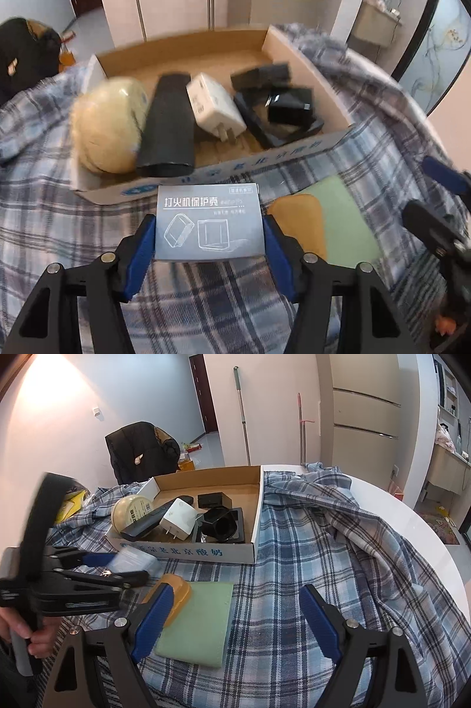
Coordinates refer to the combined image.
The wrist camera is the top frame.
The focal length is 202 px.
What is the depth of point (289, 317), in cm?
10.8
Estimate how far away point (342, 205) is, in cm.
14.8
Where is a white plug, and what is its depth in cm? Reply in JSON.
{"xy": [212, 105], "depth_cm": 14.5}
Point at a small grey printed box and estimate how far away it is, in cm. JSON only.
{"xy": [209, 220], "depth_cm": 11.3}
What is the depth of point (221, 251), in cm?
10.3
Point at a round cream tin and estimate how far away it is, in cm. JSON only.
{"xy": [108, 127], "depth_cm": 11.2}
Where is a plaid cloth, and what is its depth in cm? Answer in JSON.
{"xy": [45, 207], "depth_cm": 14.6}
